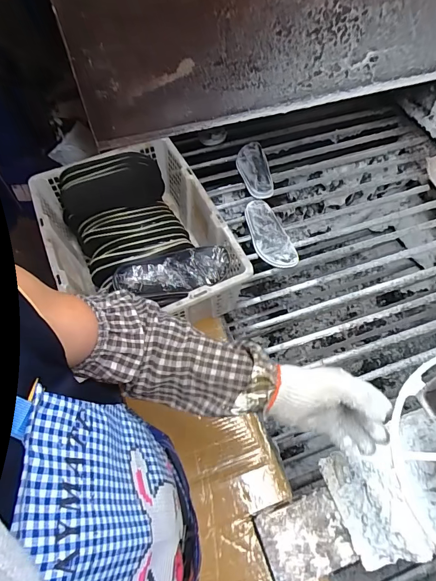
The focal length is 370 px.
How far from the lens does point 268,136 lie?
4.138ft

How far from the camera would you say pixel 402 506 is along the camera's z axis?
57.4cm

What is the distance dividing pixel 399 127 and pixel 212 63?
30.67 inches

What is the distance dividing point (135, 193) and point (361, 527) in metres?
0.818

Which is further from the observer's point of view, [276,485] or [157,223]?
[157,223]

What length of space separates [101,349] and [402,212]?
976 mm

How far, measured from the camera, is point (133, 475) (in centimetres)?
37.1

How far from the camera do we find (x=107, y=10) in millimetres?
711

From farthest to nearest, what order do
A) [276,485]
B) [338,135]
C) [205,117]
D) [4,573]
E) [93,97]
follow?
[338,135], [205,117], [93,97], [276,485], [4,573]

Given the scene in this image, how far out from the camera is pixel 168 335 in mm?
475

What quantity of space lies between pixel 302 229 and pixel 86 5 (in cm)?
92.3

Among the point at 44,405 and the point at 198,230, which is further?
the point at 198,230

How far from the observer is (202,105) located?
3.039ft

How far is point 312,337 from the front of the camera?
2.778ft

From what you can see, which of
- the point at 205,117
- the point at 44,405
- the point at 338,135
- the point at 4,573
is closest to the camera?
the point at 4,573

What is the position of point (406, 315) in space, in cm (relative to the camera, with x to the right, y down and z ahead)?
(68.6, 9.1, 134.8)

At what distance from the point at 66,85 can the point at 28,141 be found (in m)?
0.324

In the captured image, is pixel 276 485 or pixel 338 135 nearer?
pixel 276 485

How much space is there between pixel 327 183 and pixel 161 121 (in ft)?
1.910

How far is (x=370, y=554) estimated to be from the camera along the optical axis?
56.6 cm

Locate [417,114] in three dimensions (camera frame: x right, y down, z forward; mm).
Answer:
(688, -608, 1277)

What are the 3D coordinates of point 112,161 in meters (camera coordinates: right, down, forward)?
(-0.256, -0.311, 0.896)

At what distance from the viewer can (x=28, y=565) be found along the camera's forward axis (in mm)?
232
